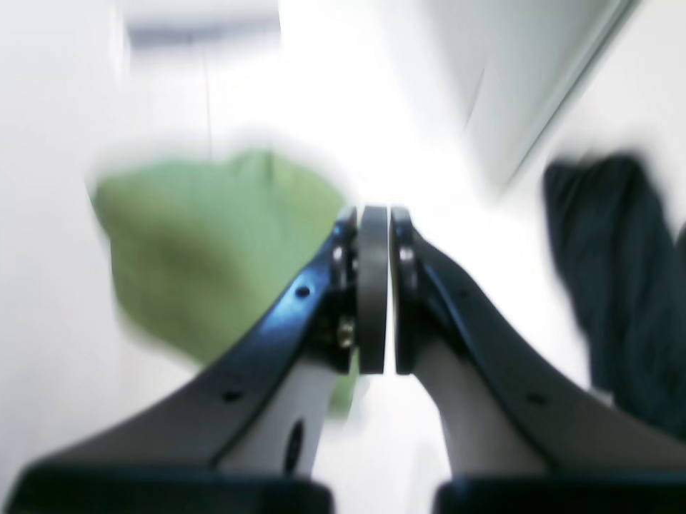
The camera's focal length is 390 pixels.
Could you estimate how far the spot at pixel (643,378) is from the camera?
0.364 m

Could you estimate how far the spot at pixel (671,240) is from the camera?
0.409 m

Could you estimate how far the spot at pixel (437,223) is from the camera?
0.447 m

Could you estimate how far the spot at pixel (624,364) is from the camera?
0.369 m

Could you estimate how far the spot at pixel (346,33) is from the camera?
0.529 m

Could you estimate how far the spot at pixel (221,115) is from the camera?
0.505 m

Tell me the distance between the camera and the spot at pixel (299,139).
0.488 m

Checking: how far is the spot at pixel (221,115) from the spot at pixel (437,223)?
0.299 m

